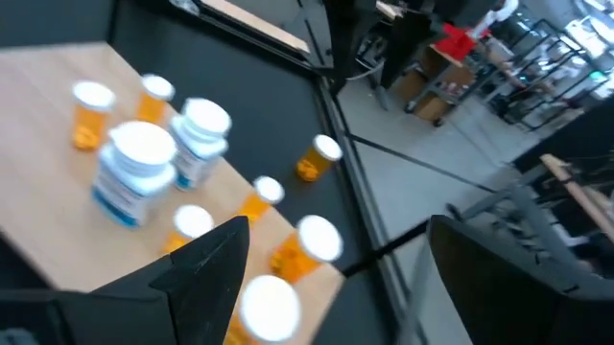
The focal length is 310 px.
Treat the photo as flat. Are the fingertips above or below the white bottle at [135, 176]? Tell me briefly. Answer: In the photo, the fingertips are below the white bottle at [135, 176].
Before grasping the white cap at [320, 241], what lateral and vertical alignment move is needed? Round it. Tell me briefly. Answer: Just 0 cm to the left and 10 cm down.
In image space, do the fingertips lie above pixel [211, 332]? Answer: Yes.
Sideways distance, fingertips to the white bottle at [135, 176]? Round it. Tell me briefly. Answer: Looks like 14 cm to the left.
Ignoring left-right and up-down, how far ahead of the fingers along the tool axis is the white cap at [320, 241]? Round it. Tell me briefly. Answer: 15 cm along the approach axis.
